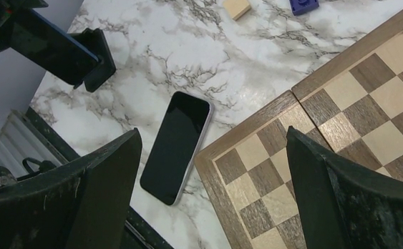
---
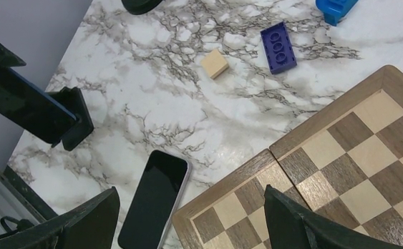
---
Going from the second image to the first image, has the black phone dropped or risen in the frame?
risen
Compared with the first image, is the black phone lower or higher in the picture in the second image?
lower
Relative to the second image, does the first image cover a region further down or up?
down
